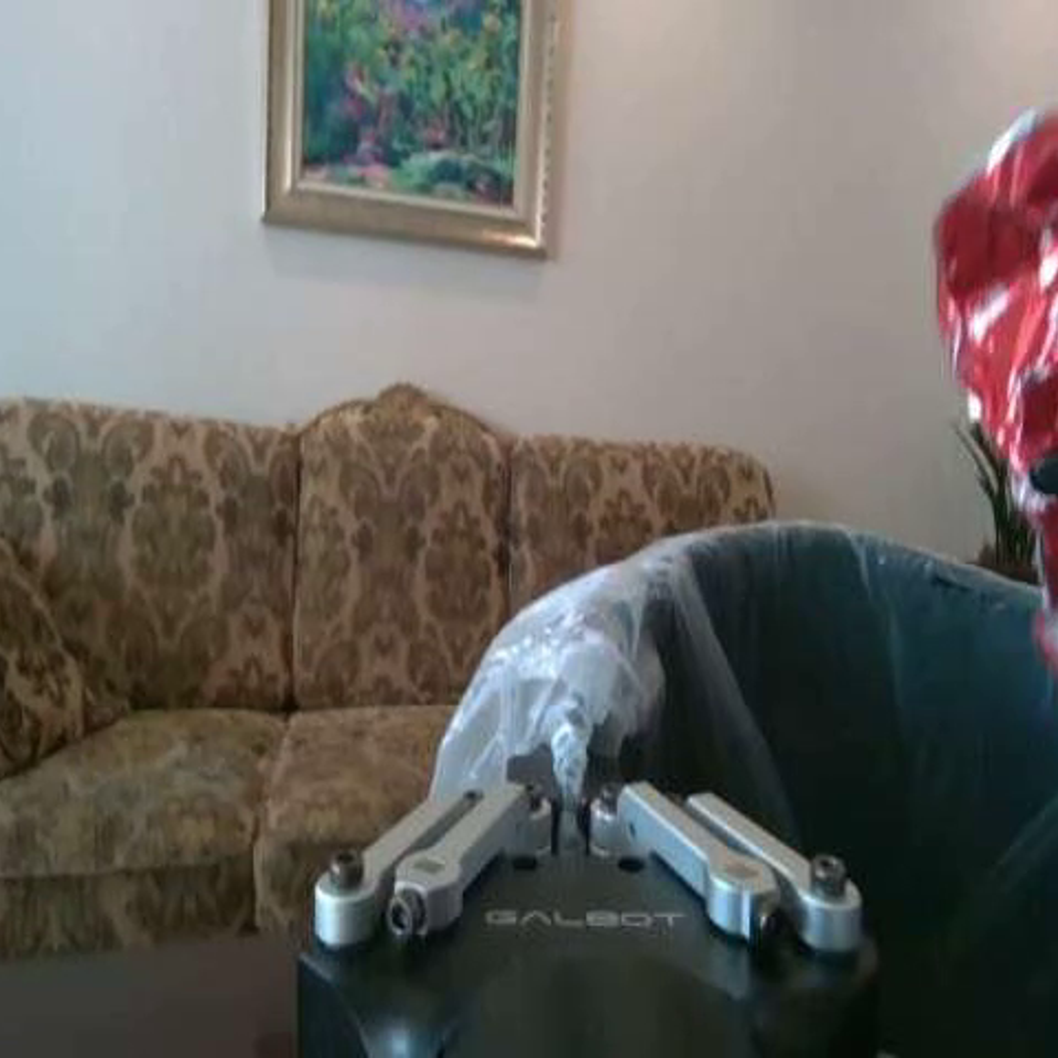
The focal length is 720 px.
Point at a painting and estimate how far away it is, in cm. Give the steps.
Pixel: (411, 104)
Endpoints: (270, 119), (550, 128)
Apparent span = √((550 - 270)² + (128 - 119)²) = 280 px
True span ≈ 79.2 cm
Depth = focal length × true span / apparent span = 720 × 79.2 / 280 = 203.7 cm
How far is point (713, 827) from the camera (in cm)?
17.1
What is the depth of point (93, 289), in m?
1.892
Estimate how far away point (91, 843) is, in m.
1.084
